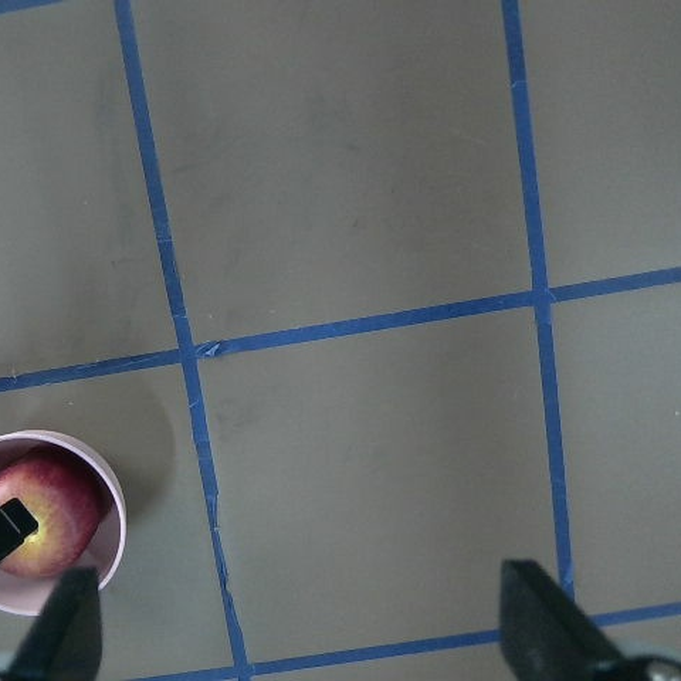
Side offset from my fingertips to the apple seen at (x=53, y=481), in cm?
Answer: left 13.1
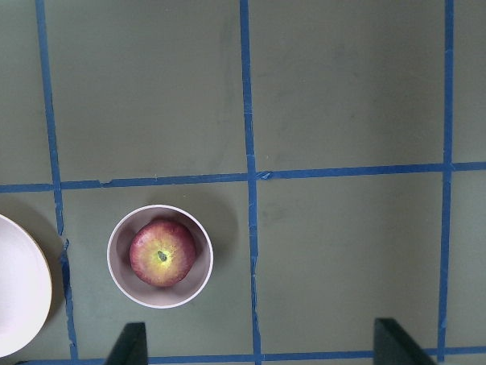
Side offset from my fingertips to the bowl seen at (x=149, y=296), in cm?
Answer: left 10.9
